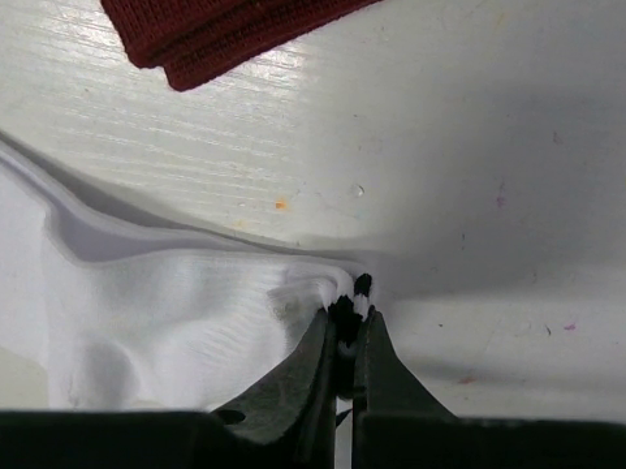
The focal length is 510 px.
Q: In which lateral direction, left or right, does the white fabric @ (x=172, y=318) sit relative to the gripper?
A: left
